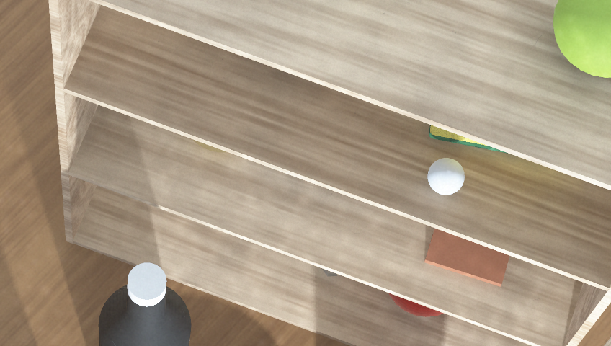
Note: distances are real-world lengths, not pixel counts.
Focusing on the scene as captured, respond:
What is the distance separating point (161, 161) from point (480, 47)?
41.2 centimetres

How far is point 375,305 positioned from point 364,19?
53.1cm

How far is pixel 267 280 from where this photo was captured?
5.974 feet

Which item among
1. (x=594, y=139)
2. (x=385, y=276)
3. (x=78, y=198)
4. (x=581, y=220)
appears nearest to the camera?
(x=594, y=139)

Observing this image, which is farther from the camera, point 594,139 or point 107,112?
point 107,112

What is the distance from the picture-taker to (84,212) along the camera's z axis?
5.987 ft

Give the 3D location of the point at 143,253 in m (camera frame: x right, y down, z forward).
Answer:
(-0.151, 0.075, 1.819)

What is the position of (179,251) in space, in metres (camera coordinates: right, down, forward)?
(-0.117, 0.073, 1.823)

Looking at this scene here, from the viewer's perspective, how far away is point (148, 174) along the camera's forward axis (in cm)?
166.1

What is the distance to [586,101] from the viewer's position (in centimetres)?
133.5

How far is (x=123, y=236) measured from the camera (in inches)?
71.81

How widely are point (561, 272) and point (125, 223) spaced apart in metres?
0.50

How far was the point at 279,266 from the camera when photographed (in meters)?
1.83

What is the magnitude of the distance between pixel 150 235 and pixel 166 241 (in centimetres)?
1.6

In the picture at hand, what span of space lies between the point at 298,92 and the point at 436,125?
0.688 feet

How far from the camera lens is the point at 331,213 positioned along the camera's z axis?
166.4cm

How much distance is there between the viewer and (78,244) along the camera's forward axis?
5.972 feet

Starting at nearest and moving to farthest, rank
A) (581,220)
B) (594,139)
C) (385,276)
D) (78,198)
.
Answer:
(594,139) → (581,220) → (385,276) → (78,198)

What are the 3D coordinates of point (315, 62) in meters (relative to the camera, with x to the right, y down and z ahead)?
(0.007, -0.075, 1.328)

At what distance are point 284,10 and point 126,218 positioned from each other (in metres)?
0.54

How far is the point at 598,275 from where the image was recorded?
147.7 cm

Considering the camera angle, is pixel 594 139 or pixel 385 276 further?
pixel 385 276

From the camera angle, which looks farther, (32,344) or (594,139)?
(32,344)
